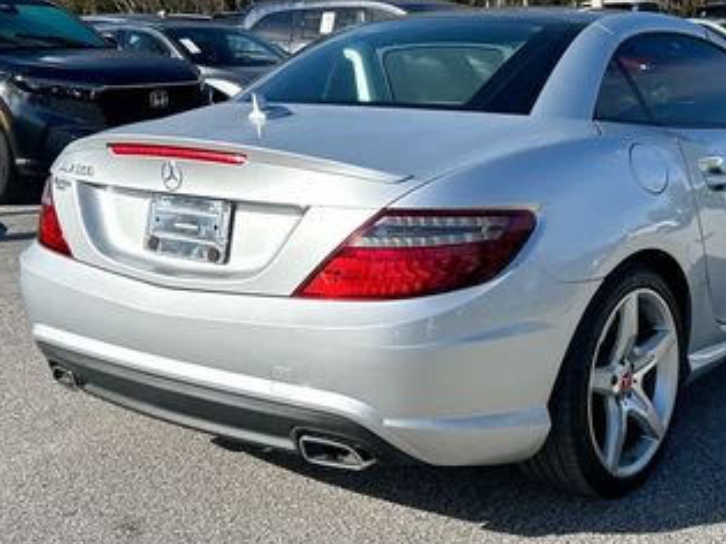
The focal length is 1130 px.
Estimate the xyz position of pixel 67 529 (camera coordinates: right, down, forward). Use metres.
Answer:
(-0.88, 0.77, 3.48)

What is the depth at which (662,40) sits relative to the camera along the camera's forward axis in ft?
13.6

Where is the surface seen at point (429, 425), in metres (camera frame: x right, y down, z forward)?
(0.18, 0.40, 2.96)

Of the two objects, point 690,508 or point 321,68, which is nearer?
point 690,508

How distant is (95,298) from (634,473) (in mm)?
1748

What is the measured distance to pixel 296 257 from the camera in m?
3.02

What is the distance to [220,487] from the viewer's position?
3703mm

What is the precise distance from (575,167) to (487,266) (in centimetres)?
52

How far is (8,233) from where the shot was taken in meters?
8.21

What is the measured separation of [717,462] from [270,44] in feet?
35.0

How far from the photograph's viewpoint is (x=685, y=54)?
14.0 ft

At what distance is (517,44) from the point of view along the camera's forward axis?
3.90 m

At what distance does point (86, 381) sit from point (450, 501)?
3.90 ft

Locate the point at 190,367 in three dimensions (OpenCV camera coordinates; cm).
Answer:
(-48, 27, 322)

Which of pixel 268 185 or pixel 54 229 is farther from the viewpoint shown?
pixel 54 229

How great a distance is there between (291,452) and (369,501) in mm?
531

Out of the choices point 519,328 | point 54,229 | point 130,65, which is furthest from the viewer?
point 130,65

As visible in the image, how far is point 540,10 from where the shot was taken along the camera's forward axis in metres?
4.36

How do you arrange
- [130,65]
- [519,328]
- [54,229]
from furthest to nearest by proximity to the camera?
[130,65]
[54,229]
[519,328]

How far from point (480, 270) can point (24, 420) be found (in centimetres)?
223

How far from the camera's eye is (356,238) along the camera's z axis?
294 cm

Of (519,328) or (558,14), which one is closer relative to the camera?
(519,328)

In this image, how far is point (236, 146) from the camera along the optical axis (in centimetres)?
323
